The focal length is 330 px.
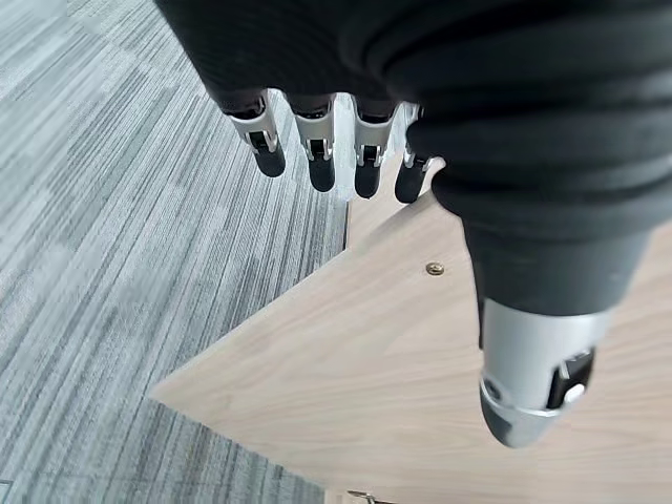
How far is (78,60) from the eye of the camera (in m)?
0.762

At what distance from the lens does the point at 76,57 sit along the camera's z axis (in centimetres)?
76.2

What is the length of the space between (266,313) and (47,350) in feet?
1.590

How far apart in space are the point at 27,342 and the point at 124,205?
30.6cm

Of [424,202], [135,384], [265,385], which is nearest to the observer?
[424,202]

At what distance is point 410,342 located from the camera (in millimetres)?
214

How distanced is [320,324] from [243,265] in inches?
24.10

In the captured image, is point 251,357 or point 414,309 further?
point 251,357

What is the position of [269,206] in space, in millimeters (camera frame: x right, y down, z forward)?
(-206, -179, 924)

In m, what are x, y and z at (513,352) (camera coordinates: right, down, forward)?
(0.035, 0.017, 0.067)

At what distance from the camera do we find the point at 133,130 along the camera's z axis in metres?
0.773

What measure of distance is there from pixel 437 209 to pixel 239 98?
85 millimetres

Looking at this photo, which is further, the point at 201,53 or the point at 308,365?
the point at 308,365

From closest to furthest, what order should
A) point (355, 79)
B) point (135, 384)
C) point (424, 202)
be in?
point (355, 79), point (424, 202), point (135, 384)

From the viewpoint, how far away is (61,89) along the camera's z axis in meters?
0.707

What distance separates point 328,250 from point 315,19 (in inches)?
36.82

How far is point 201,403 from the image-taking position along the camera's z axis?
1.657ft

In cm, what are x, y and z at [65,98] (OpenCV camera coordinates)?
(-59.2, -36.8, 70.5)

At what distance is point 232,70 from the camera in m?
0.077

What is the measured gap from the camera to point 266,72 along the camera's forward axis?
2.97 inches

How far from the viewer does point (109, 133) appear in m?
0.733

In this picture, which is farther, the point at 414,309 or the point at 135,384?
the point at 135,384

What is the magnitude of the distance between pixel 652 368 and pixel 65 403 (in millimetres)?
686
